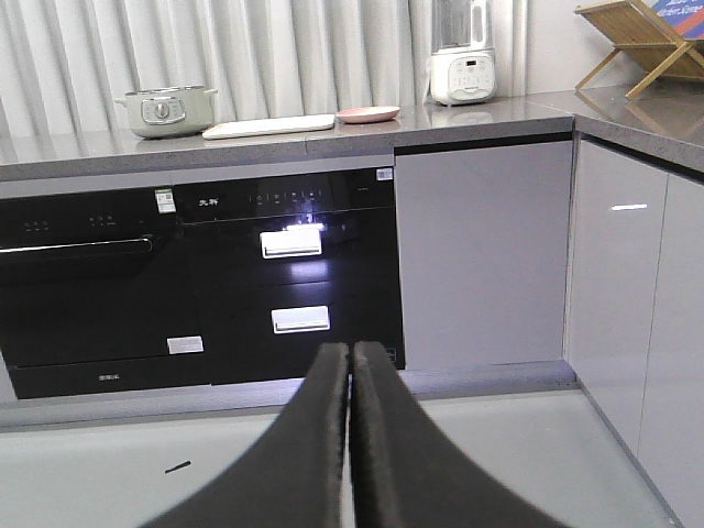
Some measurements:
Q1. Tell me the distance between the camera and the wooden rack at pixel 642,43.
A1. Close to 164 centimetres.

Q2. Tell me the distance between the camera and the tray at pixel 267,128.
A2. Close to 158 centimetres.

Q3. Tell me the distance between the camera and the point at 172,312.
A3. Close to 158 centimetres.

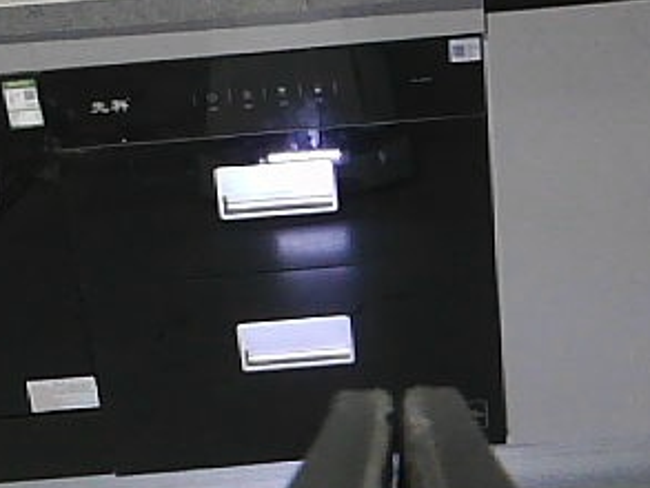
Q4. Tell me the distance between the camera and the point at 608,387.
A4. Close to 161 centimetres.

Q5. Tell me the distance between the camera and the point at 38,123.
A5. Close to 150 centimetres.

Q6. Tell me the distance between the camera and the point at 109,149.
A6. Close to 151 centimetres.

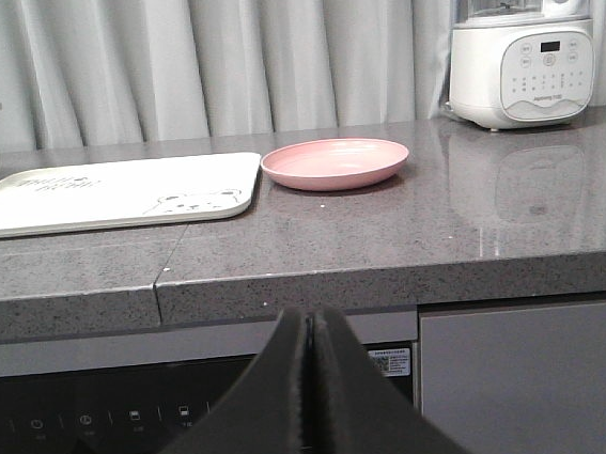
Q7. Tell me the distance between the camera and the pink plate at pixel 336,162.
A7. Close to 76 centimetres.

Q8. Tell me the distance between the camera and the point at 335,132.
A8. Close to 100 centimetres.

Q9. Tell me the distance between the camera and the point at 492,276.
A9. Close to 46 centimetres.

